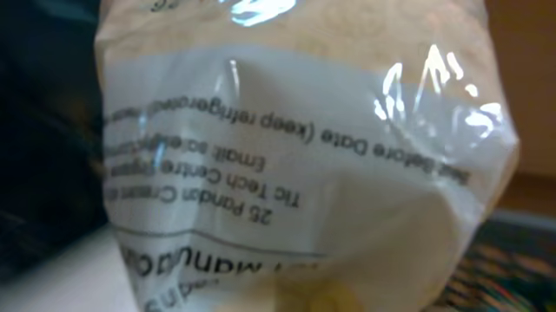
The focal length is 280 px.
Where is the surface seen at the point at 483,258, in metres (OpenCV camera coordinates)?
(0.230, 0.115, 0.314)

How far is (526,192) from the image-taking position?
2.278 feet

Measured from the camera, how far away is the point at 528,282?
28.7cm

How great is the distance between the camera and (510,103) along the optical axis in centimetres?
73.9

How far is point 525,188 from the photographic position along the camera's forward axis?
0.708 meters

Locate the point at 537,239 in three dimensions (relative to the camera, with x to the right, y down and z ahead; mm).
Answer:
(254, 82, 274)

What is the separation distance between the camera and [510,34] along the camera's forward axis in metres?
0.682

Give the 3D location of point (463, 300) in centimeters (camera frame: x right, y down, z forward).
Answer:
(20.8, 16.2, 31.4)

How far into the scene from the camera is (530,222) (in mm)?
275

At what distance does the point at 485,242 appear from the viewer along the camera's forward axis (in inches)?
12.07

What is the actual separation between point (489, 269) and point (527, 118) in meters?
0.627

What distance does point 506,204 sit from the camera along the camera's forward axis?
0.678m

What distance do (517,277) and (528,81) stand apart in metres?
0.633

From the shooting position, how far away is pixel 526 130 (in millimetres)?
739
